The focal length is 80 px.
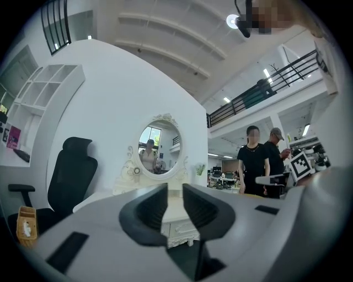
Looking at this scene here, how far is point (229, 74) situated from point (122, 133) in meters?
5.253

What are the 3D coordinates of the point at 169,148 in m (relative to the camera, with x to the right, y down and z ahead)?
(-0.071, 0.071, 0.914)

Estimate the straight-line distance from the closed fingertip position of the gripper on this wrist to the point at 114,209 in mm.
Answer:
85

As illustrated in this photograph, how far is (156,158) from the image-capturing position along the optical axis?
0.823 metres

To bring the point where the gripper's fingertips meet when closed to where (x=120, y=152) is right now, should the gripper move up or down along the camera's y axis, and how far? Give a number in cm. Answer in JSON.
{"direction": "down", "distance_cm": 4.1}

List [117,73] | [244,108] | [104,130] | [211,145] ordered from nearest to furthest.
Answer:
[104,130]
[117,73]
[244,108]
[211,145]

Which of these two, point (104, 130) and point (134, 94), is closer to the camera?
point (104, 130)

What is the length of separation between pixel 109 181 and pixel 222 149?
529.4cm

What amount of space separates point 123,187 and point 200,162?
2.895 feet

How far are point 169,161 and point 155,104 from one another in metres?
0.685

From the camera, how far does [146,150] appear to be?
79.5cm

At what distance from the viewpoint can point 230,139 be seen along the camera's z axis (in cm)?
342.3

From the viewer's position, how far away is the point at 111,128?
0.686 m

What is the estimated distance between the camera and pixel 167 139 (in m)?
0.933

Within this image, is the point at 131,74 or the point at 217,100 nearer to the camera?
the point at 131,74

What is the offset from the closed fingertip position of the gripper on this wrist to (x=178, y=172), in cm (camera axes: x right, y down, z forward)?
(1.7, 26.0, 72.6)

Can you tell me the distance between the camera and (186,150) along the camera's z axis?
0.951 m

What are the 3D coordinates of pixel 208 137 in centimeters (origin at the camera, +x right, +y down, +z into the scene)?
(135.0, -19.6, 335.8)

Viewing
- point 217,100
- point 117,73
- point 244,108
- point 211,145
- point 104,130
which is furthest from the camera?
point 217,100

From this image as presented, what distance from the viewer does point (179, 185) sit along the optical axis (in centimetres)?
80.2

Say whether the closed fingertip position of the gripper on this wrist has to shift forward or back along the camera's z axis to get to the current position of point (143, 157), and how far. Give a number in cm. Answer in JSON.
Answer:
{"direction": "forward", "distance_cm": 65.0}

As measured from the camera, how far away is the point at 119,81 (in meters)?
0.813

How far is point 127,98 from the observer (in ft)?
2.663

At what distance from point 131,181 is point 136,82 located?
1.183 m

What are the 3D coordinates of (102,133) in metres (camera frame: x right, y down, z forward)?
(-0.708, -0.082, 0.637)

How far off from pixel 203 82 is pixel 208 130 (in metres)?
3.406

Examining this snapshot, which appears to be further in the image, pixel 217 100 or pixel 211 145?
pixel 217 100
